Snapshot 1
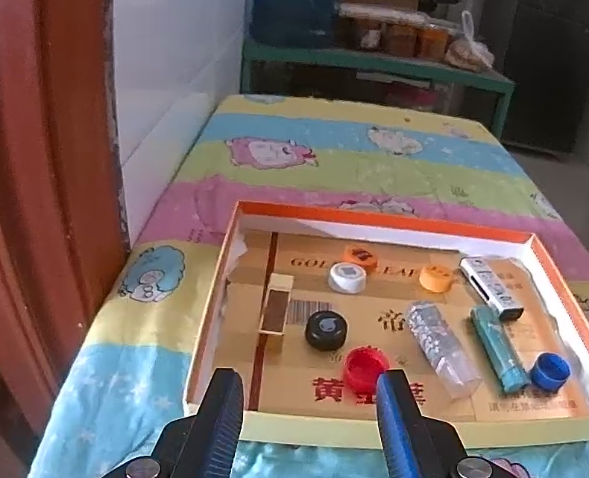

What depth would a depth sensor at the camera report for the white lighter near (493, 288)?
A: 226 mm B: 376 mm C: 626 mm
B
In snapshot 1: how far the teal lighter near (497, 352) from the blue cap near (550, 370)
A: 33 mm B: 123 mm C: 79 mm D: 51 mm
D
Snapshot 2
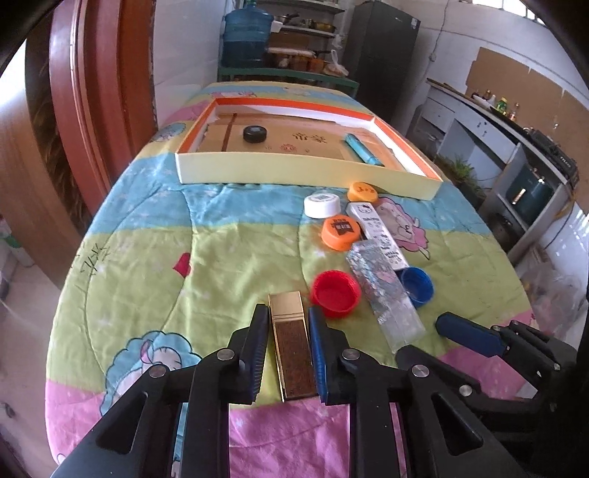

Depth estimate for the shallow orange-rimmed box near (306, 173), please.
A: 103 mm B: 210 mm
B
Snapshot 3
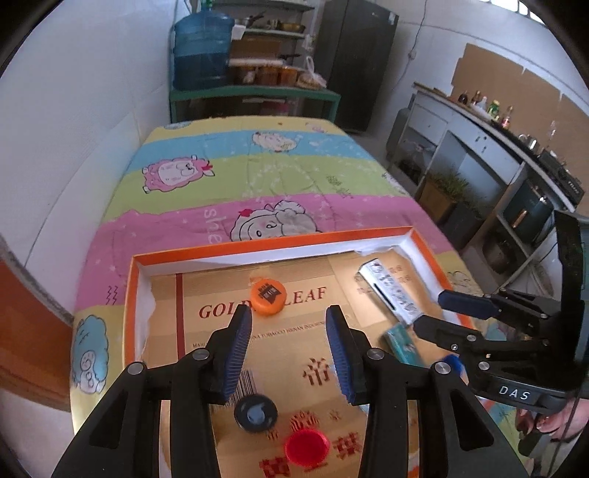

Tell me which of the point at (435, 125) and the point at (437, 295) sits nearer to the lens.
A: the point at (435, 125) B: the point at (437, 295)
B
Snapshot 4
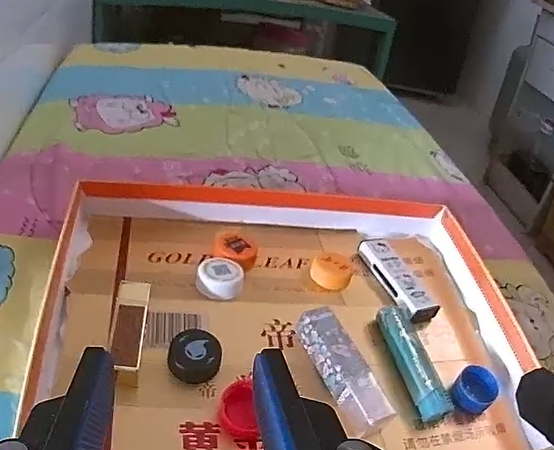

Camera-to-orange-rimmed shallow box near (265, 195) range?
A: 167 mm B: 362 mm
B
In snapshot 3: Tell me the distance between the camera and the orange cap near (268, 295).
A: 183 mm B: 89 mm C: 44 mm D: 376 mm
A
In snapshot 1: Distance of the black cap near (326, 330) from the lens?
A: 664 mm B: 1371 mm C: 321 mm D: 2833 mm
C
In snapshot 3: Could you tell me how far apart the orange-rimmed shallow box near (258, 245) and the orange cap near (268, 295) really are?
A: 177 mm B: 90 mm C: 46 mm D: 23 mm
C
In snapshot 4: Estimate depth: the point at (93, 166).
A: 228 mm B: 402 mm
B
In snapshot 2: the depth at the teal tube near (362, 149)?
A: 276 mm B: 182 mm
A
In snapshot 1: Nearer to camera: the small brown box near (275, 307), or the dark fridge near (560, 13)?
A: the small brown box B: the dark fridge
A
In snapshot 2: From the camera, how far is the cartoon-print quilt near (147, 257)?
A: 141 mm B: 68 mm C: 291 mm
A
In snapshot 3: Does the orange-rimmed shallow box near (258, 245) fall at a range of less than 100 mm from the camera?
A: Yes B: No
B
